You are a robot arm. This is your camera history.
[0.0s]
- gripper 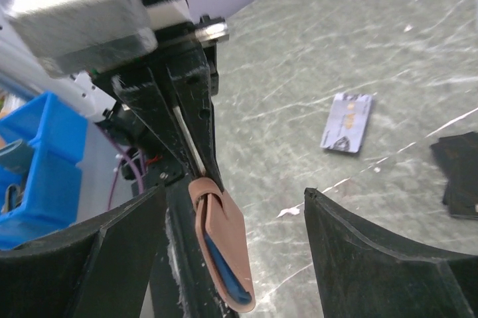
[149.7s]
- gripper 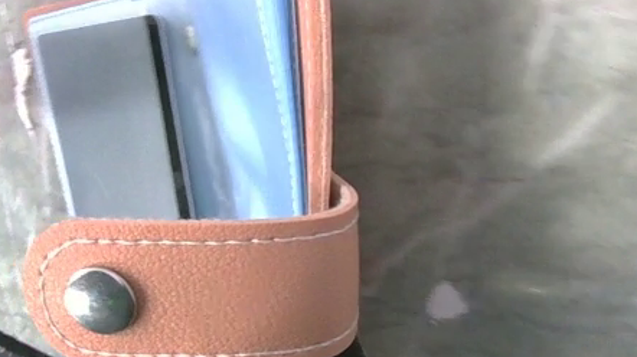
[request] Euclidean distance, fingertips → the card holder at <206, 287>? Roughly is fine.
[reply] That's about 7 centimeters.
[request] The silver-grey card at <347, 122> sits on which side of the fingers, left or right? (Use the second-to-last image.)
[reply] Easy: right.
